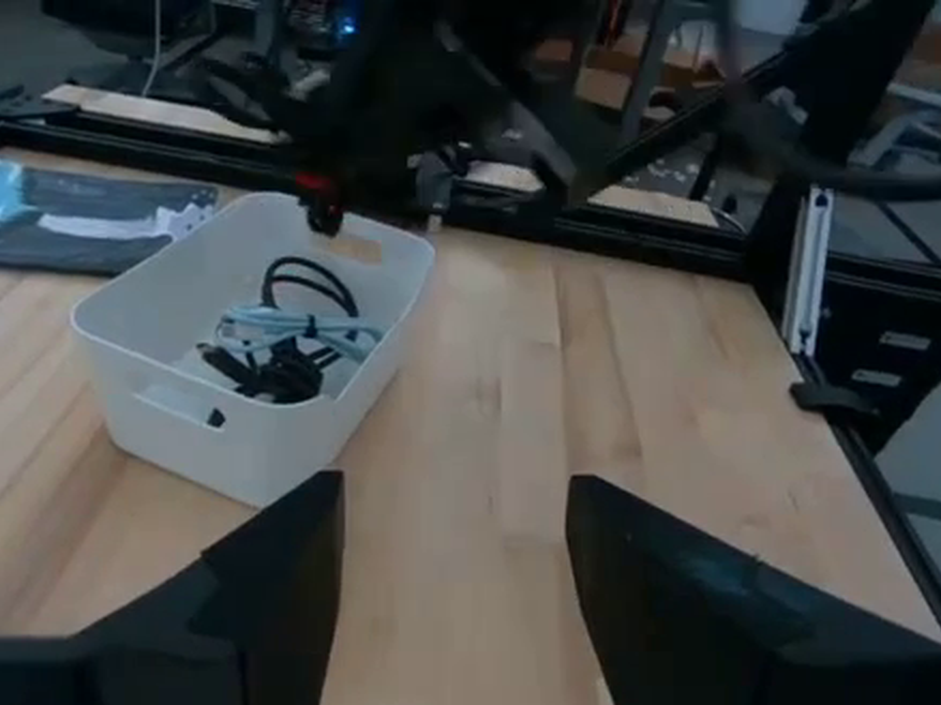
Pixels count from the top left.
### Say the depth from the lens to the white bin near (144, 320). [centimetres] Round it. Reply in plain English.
The camera is 39 cm from the white bin.

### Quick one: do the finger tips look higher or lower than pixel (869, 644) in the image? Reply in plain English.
The finger tips are higher in the image.

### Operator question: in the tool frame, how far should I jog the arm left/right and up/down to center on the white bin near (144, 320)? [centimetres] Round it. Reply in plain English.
Go 16 cm to the left and 4 cm down.

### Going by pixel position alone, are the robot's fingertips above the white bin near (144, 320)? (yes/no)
No.

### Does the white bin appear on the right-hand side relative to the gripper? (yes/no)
no

